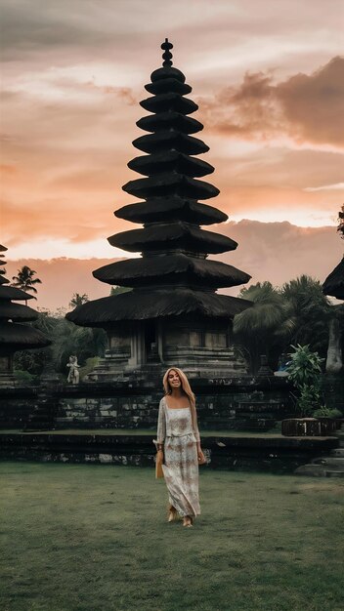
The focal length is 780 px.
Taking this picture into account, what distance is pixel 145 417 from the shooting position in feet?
68.3

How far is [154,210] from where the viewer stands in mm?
27766

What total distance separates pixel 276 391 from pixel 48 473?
21.1 feet

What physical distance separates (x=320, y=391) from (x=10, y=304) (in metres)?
17.3

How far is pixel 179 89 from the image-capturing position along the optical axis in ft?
98.6

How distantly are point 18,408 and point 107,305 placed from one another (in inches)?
207

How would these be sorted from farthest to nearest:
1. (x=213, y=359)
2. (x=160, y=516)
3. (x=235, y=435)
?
(x=213, y=359)
(x=235, y=435)
(x=160, y=516)

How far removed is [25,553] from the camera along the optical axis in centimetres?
745

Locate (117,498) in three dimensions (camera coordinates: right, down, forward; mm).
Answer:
(-774, 2754, 11148)

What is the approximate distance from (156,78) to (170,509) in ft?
78.5

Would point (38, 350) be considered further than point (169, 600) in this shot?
Yes

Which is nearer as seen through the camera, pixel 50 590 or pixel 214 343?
pixel 50 590

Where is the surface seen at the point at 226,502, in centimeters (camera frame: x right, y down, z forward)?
(73, 265, 1053)

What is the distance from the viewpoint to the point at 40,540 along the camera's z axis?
8.11 m

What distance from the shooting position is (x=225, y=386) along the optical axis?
19594 mm

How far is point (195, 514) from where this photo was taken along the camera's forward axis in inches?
349

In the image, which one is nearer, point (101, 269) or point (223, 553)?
point (223, 553)

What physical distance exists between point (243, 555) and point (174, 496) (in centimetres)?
185

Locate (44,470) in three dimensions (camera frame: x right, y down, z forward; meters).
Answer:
(-2.53, 3.29, 15.52)

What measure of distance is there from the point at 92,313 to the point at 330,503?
60.4 ft

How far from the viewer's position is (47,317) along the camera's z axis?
6250 centimetres

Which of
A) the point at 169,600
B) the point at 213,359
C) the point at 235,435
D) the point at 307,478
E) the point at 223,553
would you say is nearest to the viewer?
the point at 169,600

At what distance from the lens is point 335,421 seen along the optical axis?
1530cm
